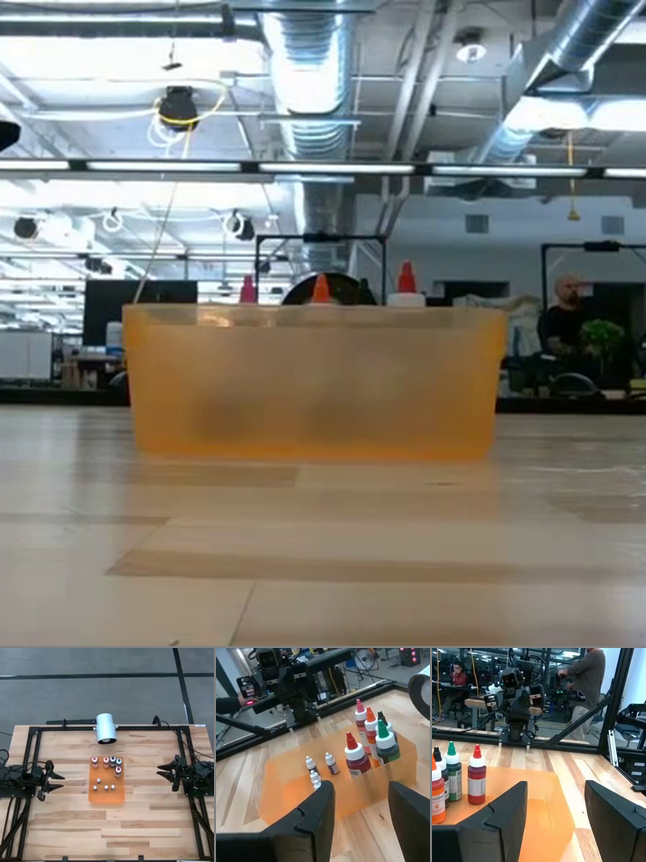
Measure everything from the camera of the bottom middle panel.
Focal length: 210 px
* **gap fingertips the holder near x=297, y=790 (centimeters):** 34.1
